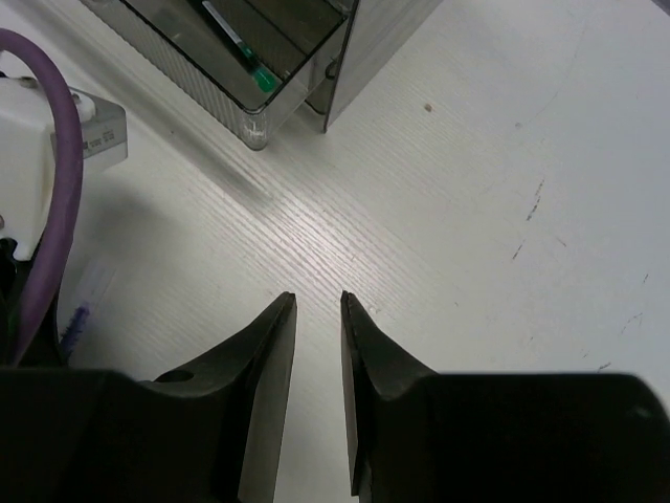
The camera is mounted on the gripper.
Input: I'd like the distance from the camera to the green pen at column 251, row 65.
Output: The depth is 0.294m.
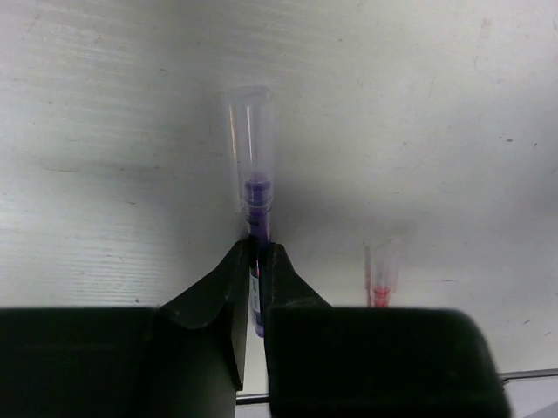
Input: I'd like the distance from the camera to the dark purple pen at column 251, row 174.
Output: The depth is 0.123m.
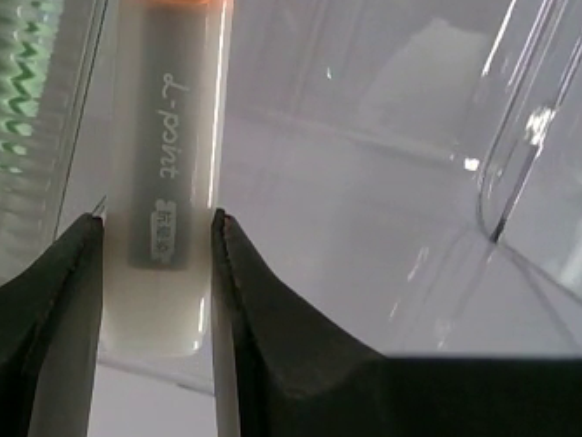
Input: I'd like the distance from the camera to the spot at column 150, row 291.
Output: The depth is 0.140m.
